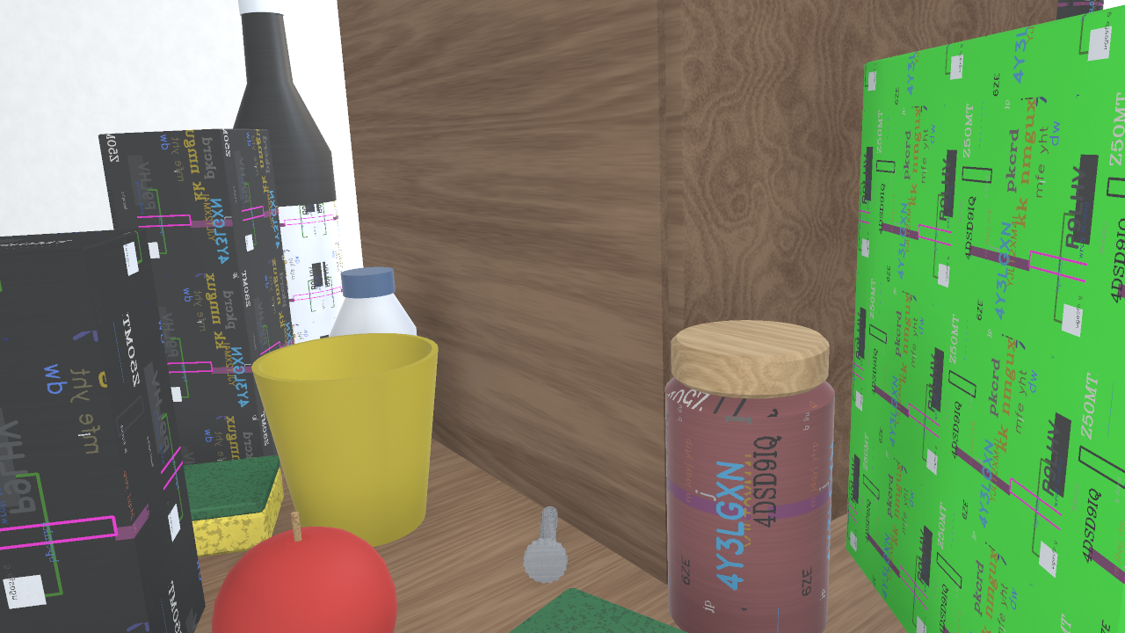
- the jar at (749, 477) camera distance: 27.3 centimetres
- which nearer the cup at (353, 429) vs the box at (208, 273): the cup
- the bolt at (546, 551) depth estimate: 34.8 centimetres
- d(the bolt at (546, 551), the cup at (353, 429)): 10.3 centimetres
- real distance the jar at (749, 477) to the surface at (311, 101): 314.8 centimetres
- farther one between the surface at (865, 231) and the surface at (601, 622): the surface at (865, 231)
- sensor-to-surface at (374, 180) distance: 53.8 centimetres
